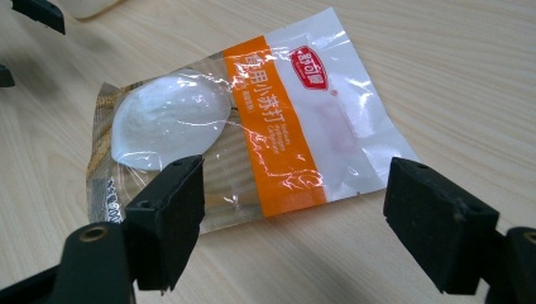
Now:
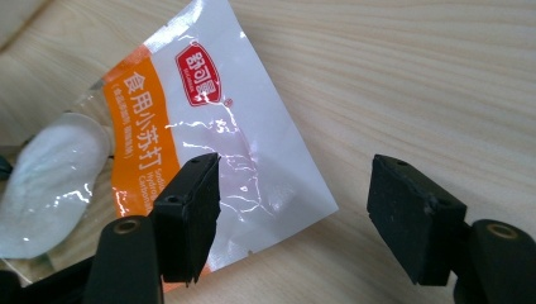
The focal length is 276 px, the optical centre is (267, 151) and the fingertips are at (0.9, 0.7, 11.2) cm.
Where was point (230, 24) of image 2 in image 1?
[338, 37]
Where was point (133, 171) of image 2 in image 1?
[260, 121]
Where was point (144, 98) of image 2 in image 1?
[260, 74]
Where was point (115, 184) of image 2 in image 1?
[246, 126]
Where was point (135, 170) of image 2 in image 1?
[262, 121]
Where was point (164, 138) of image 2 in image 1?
[284, 104]
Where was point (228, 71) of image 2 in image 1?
[334, 71]
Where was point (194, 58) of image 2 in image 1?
[304, 57]
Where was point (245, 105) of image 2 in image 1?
[349, 97]
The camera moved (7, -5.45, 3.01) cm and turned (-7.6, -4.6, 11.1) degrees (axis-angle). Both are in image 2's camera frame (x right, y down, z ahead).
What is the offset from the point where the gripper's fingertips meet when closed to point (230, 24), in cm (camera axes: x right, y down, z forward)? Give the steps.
Match in image 1: (338, 37)
Lens distortion: small
Corrected for the turn = (338, 37) rotated by (7.6, 4.6, -11.1) degrees = (339, -27)
Shift in x = 339 - 230 = 109 px
Pixels from centre = 339 - 267 = 72 px
Depth = (focal length · move right - pixels from centre · move ahead) / shift = (276 · 7 - 72 · 3.01) / 109 = (1932 - 216.72) / 109 = 1715.28 / 109 = 15.7 cm
Right of the camera = (x - centre x) · depth / focal length = (230 - 267) · 15.7 / 276 = -2.1 cm
Down from the camera = (y - centre y) · depth / focal length = (24 - 151) · 15.7 / 276 = -7.2 cm
From the fingertips = (right, down, depth) - fingertips = (-2.1, -7.2, 15.7) - (0.9, 0.7, 11.2) = (-3.0, -7.9, 4.5) cm
Would closing now pinch that exact spot? no
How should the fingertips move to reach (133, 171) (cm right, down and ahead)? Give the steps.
Match in image 1: (260, 121)
Lens distortion: small
Corrected for the turn = (260, 121) rotated by (7.6, 4.6, -11.1) degrees = (273, 83)
Shift in x = 273 - 133 = 140 px
Pixels from centre = 273 - 267 = 6 px
Depth = (focal length · move right - pixels from centre · move ahead) / shift = (276 · 7 - 6 · 3.01) / 140 = (1932 - 18.06) / 140 = 1913.94 / 140 = 13.7 cm
Right of the camera = (x - centre x) · depth / focal length = (133 - 267) · 13.7 / 276 = -6.7 cm
Down from the camera = (y - centre y) · depth / focal length = (171 - 151) · 13.7 / 276 = 1.0 cm
From the fingertips = (right, down, depth) - fingertips = (-6.7, 1.0, 13.7) - (0.9, 0.7, 11.2) = (-7.6, 0.3, 2.5) cm
Would closing now pinch that exact spot? no
